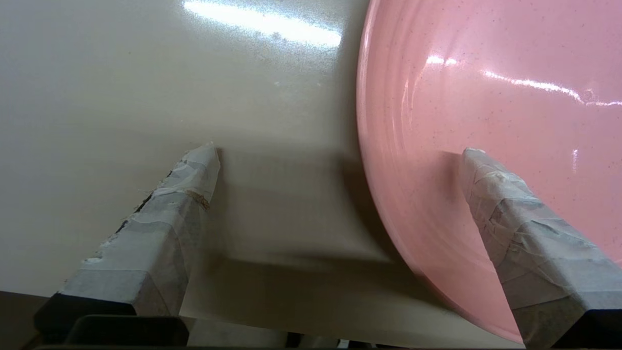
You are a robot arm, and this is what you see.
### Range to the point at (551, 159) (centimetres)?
10.5 centimetres, roughly.

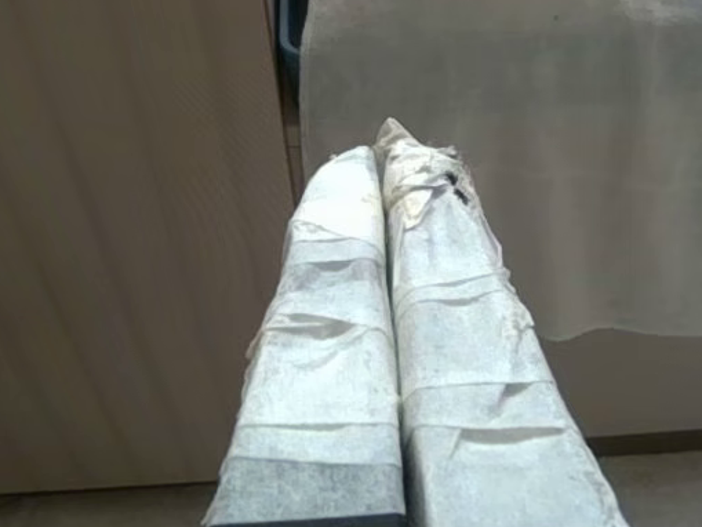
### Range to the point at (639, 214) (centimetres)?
51.4 centimetres, roughly.

